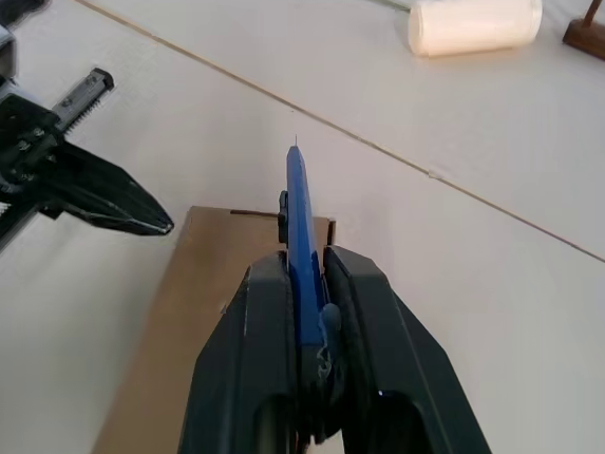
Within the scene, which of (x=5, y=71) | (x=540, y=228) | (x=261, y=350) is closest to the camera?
(x=261, y=350)

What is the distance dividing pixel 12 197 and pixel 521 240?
0.31 m

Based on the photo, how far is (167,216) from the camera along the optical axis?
0.21 metres

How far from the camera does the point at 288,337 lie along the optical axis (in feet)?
0.21

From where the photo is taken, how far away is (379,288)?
7.4 cm

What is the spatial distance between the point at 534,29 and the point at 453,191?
21.1 centimetres

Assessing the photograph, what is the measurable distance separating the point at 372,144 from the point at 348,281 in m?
0.30

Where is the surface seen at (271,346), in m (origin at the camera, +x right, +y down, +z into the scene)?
(-0.005, 0.018, 0.061)

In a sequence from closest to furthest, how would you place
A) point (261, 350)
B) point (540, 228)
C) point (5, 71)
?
point (261, 350) < point (5, 71) < point (540, 228)

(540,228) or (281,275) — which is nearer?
(281,275)

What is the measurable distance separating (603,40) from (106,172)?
1.486 ft

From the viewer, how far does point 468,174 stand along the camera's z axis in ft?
1.09

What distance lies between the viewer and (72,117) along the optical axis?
0.681 feet

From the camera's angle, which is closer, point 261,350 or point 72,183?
point 261,350

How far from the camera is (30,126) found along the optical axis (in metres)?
0.18

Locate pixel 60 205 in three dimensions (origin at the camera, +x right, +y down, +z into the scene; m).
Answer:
(-0.119, -0.011, 0.200)

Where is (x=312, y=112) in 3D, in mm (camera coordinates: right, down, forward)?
(9, -105, 382)

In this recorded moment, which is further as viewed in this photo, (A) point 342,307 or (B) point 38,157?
(B) point 38,157

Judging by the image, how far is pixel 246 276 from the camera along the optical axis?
0.08 meters

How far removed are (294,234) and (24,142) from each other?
6.09 inches

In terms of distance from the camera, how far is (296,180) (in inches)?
4.84

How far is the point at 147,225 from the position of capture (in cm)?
20.5

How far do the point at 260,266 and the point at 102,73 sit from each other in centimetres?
19.5
